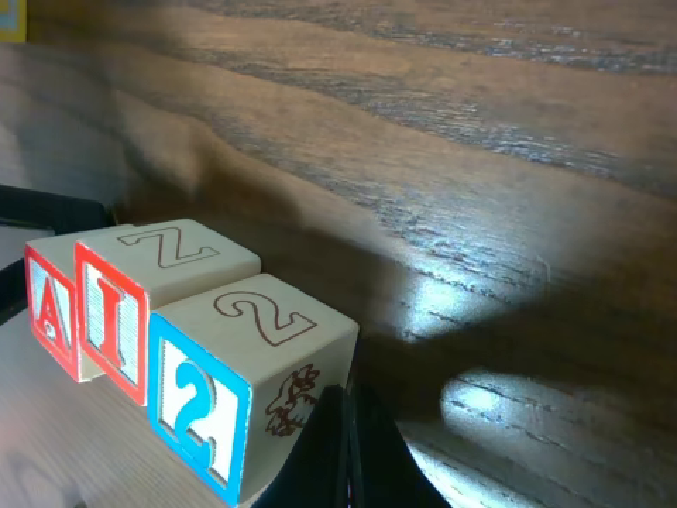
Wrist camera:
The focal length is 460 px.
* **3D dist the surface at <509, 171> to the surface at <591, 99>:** 0.015 meters
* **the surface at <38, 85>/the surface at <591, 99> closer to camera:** The surface at <591, 99>
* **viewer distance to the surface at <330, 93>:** 0.088 meters
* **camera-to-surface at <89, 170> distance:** 0.154 meters
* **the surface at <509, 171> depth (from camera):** 0.071 meters
